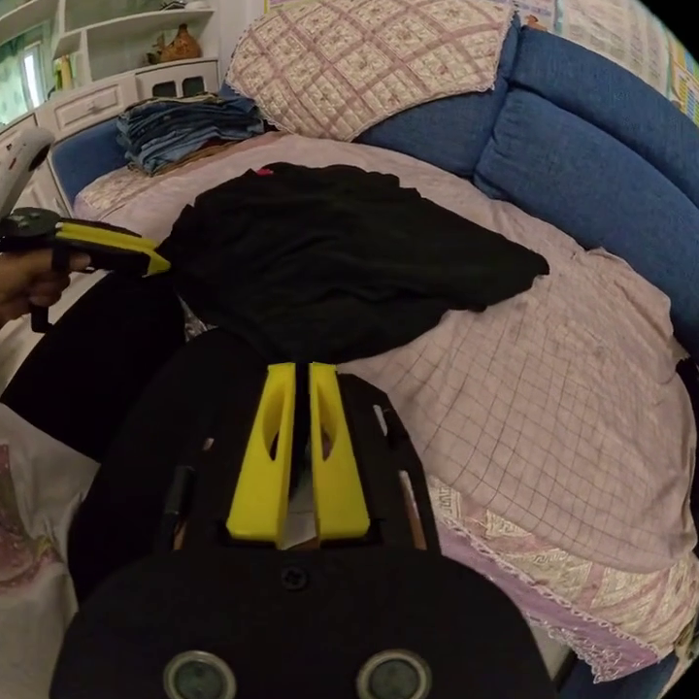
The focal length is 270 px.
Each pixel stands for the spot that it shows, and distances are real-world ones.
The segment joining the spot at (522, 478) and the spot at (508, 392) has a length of 0.100 m.
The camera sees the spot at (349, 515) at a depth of 0.060 m.
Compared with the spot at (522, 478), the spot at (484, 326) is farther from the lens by 0.115 m.
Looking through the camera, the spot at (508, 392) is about 0.297 m away.
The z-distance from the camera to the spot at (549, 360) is 0.332 m.
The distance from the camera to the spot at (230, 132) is 0.835 m.
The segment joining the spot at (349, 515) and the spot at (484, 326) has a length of 0.355 m.
